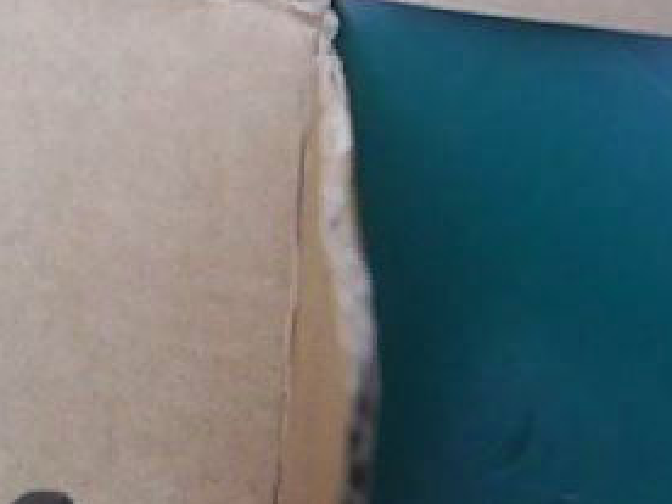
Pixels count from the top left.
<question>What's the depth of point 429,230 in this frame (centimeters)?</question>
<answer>15.4</answer>
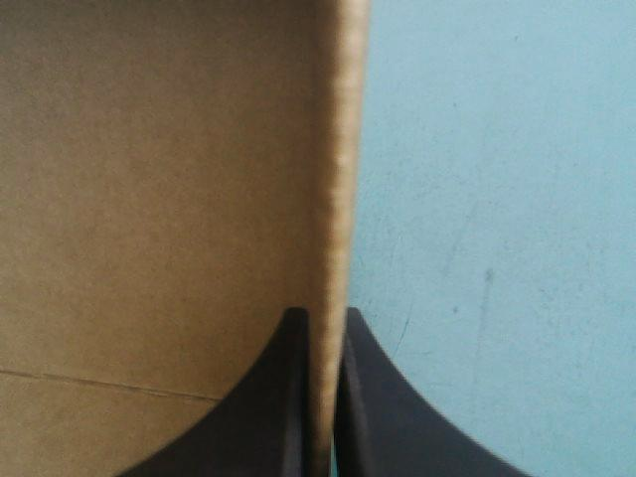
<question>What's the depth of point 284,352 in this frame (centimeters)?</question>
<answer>9.5</answer>
